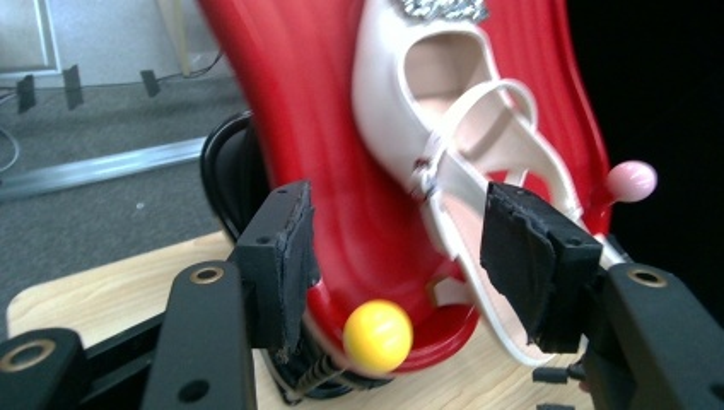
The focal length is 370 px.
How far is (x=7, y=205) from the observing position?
107.2 centimetres

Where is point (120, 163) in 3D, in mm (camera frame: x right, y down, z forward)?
(-815, -142, 1241)

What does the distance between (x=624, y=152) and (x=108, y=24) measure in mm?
2050

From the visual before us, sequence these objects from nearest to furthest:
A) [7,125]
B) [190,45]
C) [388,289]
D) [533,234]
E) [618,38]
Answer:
1. [533,234]
2. [388,289]
3. [618,38]
4. [7,125]
5. [190,45]

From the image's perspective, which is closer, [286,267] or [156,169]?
[286,267]

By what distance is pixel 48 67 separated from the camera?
4.457ft

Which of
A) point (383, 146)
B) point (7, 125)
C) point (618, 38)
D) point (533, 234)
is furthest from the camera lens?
point (7, 125)

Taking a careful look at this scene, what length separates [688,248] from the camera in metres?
1.157

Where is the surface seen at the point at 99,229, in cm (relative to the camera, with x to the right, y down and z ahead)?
(-79.3, 7.4, 111.2)

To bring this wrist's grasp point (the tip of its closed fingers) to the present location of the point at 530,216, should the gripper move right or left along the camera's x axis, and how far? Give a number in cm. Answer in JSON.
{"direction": "right", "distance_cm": 2.8}

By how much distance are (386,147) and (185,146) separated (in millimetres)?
1335

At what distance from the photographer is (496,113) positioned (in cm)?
20.9

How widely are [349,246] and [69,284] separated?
430 mm

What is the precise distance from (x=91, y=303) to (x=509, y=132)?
50.0cm

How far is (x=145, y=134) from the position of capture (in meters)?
1.329

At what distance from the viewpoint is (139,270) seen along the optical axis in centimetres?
47.9

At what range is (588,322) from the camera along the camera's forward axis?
0.073 metres

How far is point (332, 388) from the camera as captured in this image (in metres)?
0.367

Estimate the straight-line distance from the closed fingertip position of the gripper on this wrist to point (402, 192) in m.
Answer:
0.111

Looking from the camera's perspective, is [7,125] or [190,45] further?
[190,45]

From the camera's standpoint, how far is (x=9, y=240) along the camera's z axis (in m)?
1.029

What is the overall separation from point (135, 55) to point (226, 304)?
1822 mm

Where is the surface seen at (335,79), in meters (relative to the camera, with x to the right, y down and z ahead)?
(-0.015, -0.069, 0.202)

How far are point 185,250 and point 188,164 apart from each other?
2.978 feet

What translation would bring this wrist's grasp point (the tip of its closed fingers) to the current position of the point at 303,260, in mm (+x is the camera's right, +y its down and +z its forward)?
(-24, 12, -21)

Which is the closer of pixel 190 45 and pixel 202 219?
pixel 202 219

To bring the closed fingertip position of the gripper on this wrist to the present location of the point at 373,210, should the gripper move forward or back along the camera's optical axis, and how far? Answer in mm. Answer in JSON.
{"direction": "forward", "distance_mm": 104}
